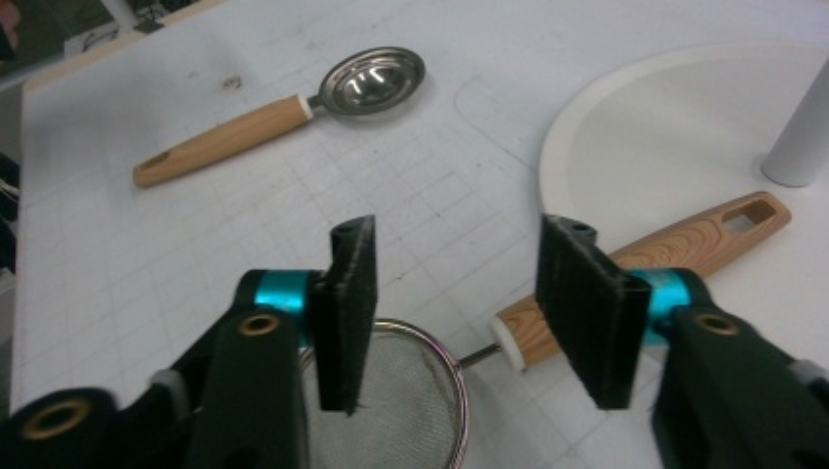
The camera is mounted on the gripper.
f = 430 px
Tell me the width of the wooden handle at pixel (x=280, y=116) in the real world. ~2.1cm
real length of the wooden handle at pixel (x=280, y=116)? ~12.0cm
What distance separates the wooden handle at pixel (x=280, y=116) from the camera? ~27.2cm
